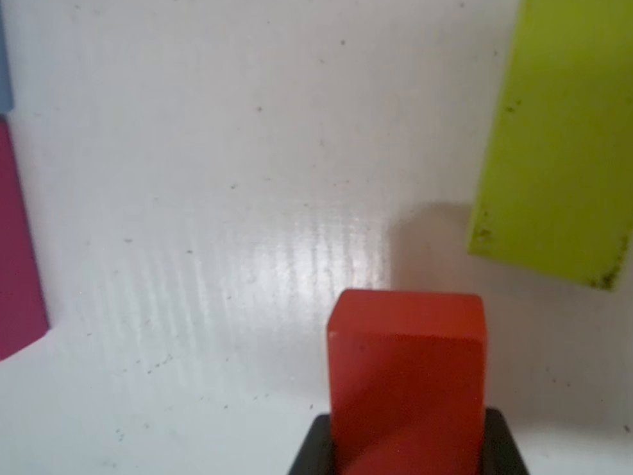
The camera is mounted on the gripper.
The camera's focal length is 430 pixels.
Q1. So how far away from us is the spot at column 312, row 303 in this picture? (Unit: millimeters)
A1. ~117 millimeters

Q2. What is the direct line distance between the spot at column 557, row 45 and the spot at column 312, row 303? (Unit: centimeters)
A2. ~8.1 centimeters

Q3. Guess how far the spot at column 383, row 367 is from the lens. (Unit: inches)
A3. ~3.2 inches

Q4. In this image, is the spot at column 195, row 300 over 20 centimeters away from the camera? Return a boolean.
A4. false

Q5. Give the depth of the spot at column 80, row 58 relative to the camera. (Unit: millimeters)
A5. ~118 millimeters

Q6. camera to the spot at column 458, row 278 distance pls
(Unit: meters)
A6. ~0.102 meters

